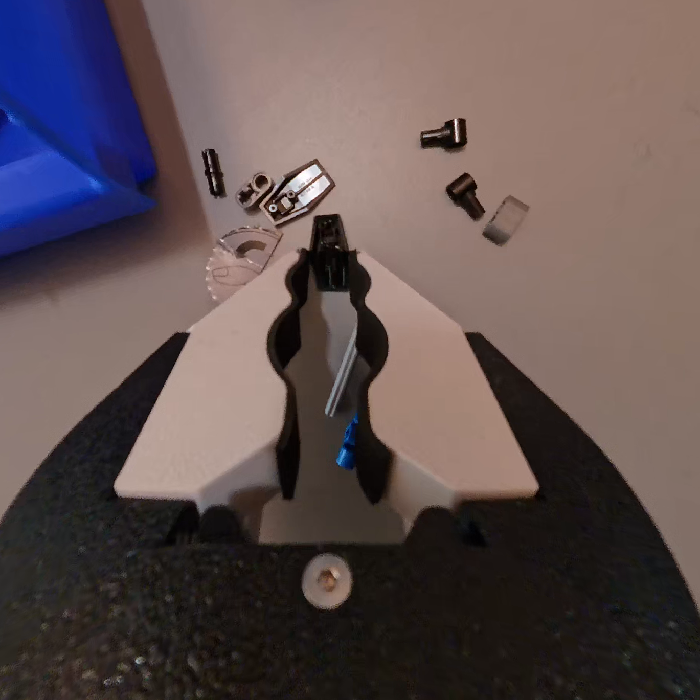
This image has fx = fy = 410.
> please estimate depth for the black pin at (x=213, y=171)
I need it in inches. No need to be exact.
6 inches
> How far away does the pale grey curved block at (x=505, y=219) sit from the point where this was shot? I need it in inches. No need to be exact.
6 inches
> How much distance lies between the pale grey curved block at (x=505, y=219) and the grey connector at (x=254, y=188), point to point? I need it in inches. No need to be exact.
3 inches
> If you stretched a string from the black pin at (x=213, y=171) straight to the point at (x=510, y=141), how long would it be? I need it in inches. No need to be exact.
4 inches
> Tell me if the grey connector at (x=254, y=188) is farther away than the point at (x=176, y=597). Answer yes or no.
Yes
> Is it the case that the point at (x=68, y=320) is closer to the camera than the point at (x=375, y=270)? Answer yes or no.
No
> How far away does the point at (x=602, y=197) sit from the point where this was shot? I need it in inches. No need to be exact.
6 inches
